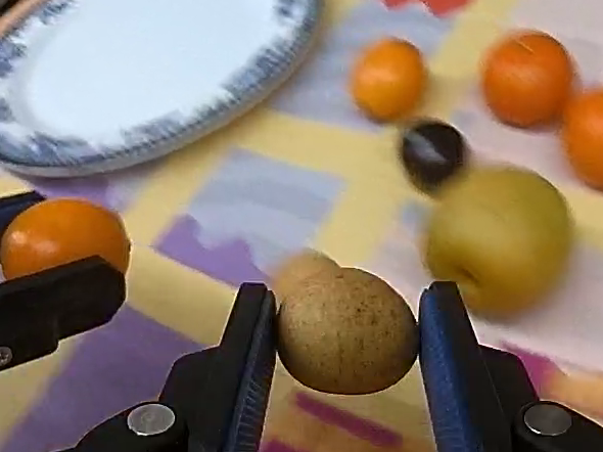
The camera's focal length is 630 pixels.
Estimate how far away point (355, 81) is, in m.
0.271
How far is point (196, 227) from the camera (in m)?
0.249
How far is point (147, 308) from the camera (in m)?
0.224
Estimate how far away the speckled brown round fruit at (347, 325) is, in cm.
12.5
